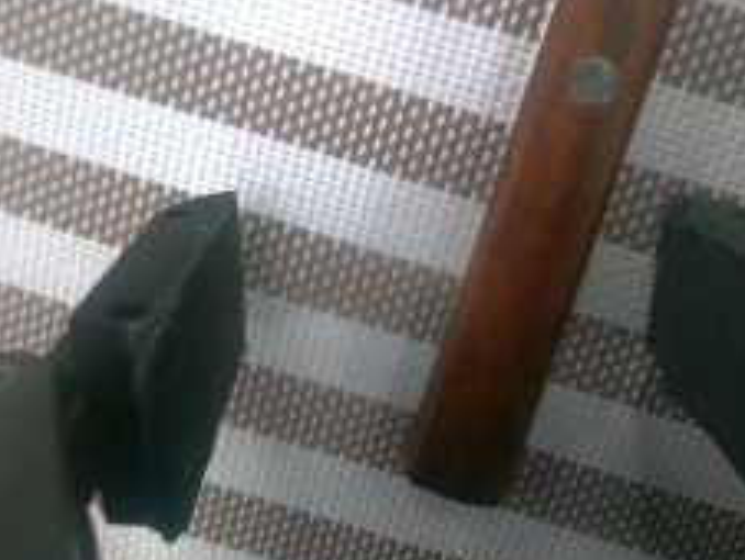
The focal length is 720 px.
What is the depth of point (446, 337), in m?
0.098
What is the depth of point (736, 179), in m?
0.097
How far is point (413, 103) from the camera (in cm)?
9.8
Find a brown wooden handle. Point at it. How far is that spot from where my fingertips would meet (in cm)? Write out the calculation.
Where the fingertips would meet: at (437, 282), depth ≈ 10.8 cm
Brown wooden handle: at (542, 228), depth ≈ 9.1 cm
Ahead = object depth - fingertip depth = 9.1 - 10.8 = -1.7 cm
Right of the fingertips ≈ 1.3 cm
Down from the fingertips ≈ -0.6 cm
Total distance = sqrt(ahead^2 + right^2 + down^2) = sqrt((-1.7)^2 + 1.3^2 + (-0.6)^2) = 2.2 cm
